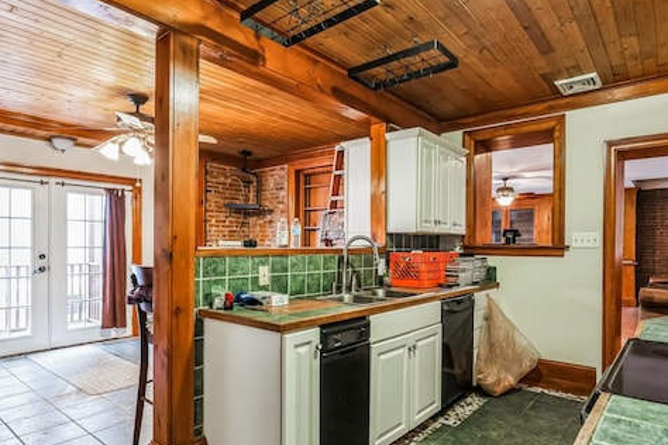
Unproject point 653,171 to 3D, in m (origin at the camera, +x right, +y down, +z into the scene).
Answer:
(5.60, -0.89, 6.92)

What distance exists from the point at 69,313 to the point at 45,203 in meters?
1.29

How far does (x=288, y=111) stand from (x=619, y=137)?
282 cm

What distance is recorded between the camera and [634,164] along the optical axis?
642 centimetres

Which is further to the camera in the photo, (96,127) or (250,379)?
(96,127)

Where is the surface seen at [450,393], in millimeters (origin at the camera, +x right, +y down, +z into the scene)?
(826, 1212, 2800)

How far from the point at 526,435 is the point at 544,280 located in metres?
1.42

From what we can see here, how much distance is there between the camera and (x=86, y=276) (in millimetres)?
5171

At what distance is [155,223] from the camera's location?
6.68ft

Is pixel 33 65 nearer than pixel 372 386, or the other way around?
pixel 372 386

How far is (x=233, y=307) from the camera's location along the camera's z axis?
2.10 metres

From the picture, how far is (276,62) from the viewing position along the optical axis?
250 centimetres

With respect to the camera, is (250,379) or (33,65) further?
(33,65)

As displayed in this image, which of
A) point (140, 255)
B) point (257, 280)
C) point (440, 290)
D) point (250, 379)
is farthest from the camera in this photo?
point (140, 255)

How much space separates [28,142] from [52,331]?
2.10m

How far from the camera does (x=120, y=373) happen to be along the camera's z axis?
383 cm

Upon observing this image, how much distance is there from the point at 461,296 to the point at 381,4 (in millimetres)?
1991

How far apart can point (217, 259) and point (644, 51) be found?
2.93 m

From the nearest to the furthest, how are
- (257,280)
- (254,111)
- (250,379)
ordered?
(250,379)
(257,280)
(254,111)

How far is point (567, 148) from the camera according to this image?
332 cm

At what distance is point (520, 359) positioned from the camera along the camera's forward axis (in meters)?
3.22

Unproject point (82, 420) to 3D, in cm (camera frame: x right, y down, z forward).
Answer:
(-169, 134, 282)

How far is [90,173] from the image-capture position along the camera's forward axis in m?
5.11
